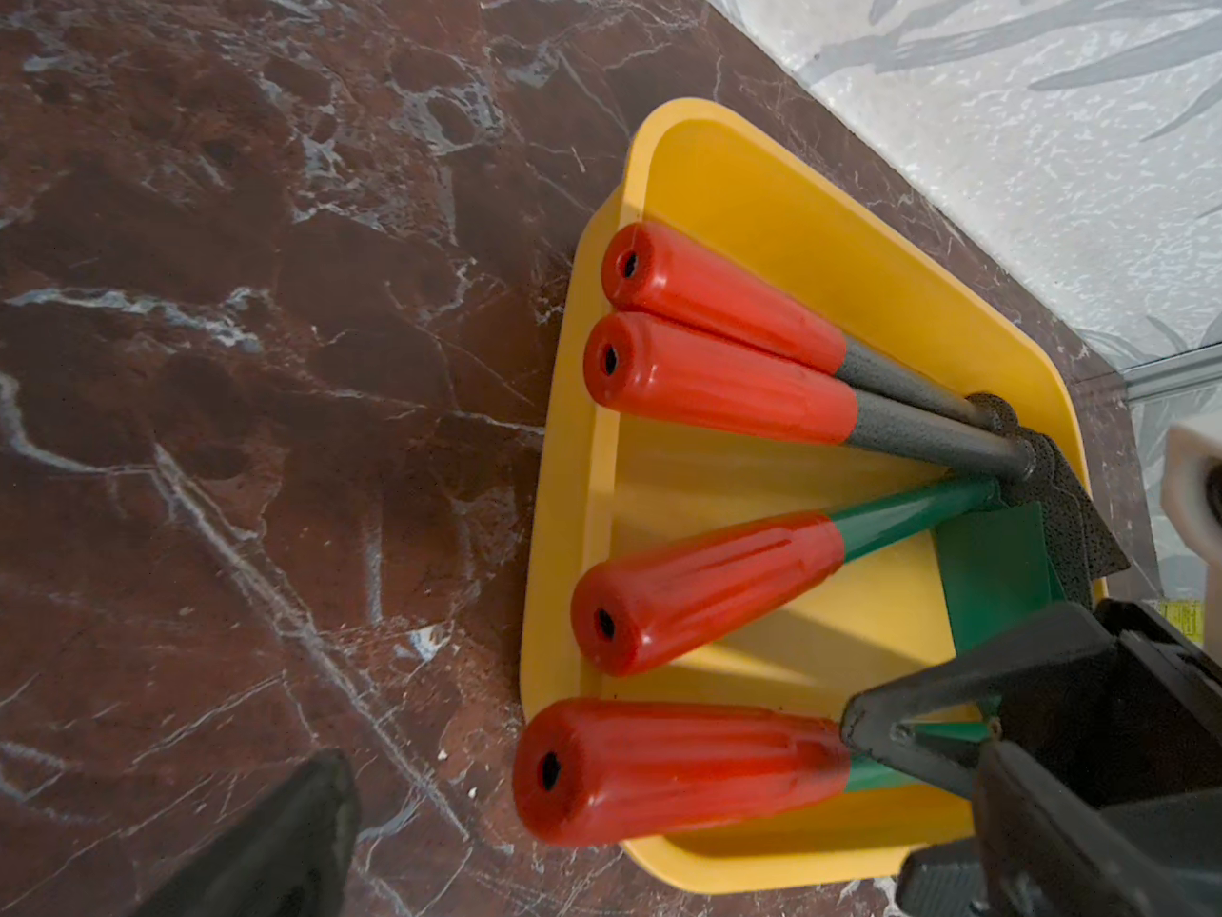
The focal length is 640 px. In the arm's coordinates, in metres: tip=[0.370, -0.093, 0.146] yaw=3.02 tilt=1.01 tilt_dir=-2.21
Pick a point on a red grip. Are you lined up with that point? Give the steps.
Red grip: at (658, 601)
Where the gripper would land if lowered vertically: (524, 754)
Error right in the image ≈ 0.028 m
Error up in the image ≈ 0.029 m
Image right, in the arm's axes = (cos(yaw), sin(yaw)) = (cos(3.02), sin(3.02)) = (-0.993, 0.121)
Image up, in the arm's axes = (-sin(yaw), cos(yaw)) = (-0.121, -0.993)
Move = error right × image right + error up × image up = 0.028 × (-0.993, 0.121) + 0.029 × (-0.121, -0.993) = (-0.031, -0.025) m
Goal = tip + move = (0.370, -0.093) + (-0.031, -0.025) = (0.339, -0.118) m
Distance to move = √((-0.031)² + (-0.025)²) = 0.040 m
Lined up (within 0.02 m)? 0.040 ≥ 0.02, so no
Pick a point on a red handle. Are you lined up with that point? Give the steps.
Red handle: at (620, 767)
Where the gripper would land if lowered vertically: (524, 754)
Error right in the image ≈ 0.015 m
Error up in the image ≈ -0.002 m
Image right, in the arm's axes = (cos(yaw), sin(yaw)) = (cos(3.02), sin(3.02)) = (-0.993, 0.121)
Image up, in the arm's axes = (-sin(yaw), cos(yaw)) = (-0.121, -0.993)
Move = error right × image right + error up × image up = 0.015 × (-0.993, 0.121) + (-0.002) × (-0.121, -0.993) = (-0.015, 0.004) m
Goal = tip + move = (0.370, -0.093) + (-0.015, 0.004) = (0.355, -0.089) m
Distance to move = √((-0.015)² + 0.004²) = 0.016 m
Lined up (within 0.02 m)? 0.016 < 0.02, so yes
